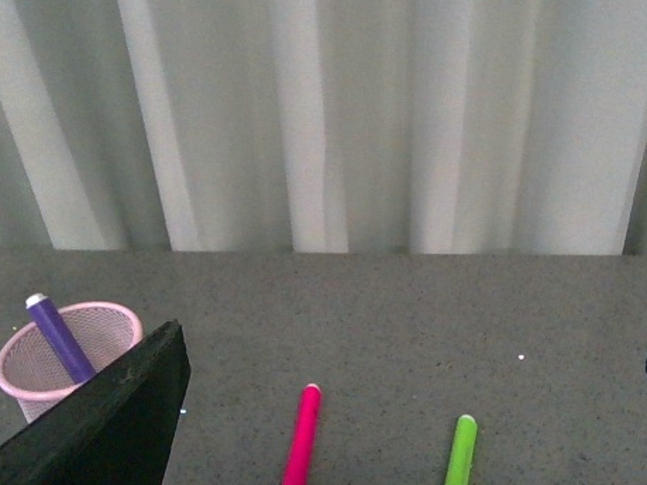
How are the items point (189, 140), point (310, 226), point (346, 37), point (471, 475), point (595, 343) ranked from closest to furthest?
point (471, 475) < point (595, 343) < point (346, 37) < point (189, 140) < point (310, 226)

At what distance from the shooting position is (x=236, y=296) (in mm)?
598

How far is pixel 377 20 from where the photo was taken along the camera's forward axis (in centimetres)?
56.1

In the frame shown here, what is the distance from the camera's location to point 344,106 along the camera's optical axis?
0.575m

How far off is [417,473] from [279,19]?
1.345 feet

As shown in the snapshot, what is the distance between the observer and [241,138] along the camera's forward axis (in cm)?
64.4

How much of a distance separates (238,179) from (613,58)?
16.52 inches

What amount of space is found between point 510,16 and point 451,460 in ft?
1.332

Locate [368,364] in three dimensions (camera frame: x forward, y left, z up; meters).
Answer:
(0.501, -0.041, -0.108)

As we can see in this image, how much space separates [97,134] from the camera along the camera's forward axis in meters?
0.644

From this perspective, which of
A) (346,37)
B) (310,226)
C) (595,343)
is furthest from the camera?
(310,226)

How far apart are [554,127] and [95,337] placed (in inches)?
19.05

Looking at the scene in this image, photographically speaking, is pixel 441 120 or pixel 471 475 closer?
pixel 471 475

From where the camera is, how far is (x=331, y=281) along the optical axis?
1.998 ft

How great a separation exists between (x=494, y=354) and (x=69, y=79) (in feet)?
1.667

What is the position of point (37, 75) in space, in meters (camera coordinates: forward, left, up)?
(0.569, 0.285, 0.167)

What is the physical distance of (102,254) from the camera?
68.1cm

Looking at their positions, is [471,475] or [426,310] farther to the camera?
[426,310]

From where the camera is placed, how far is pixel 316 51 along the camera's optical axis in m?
0.522

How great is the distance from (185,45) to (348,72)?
0.532 ft

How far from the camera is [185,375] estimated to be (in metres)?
0.104

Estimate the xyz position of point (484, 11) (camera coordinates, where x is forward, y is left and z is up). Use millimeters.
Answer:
(502, -149, 215)

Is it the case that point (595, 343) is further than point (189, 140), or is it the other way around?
point (189, 140)
